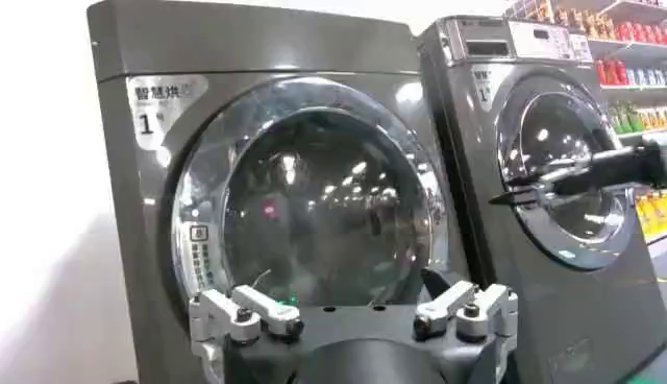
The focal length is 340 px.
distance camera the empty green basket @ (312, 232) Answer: no empty green basket visible
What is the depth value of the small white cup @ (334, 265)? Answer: not in view
